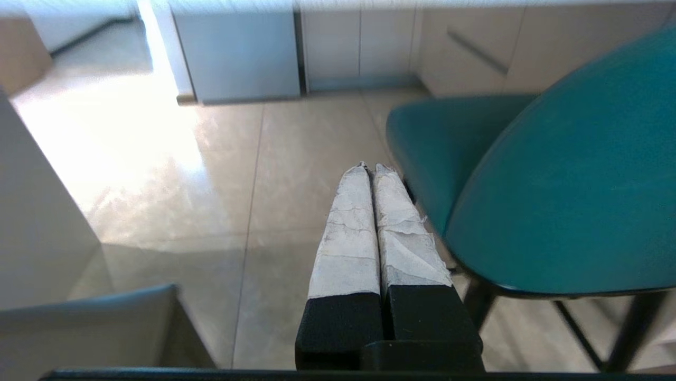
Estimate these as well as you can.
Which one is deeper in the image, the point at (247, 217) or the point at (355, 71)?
the point at (355, 71)
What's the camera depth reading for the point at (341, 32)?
6.4 feet
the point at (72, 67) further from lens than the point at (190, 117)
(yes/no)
yes
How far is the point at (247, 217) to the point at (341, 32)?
4.1 feet
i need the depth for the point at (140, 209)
4.3 feet
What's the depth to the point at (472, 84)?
4.3 feet
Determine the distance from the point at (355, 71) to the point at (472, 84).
3.1 feet
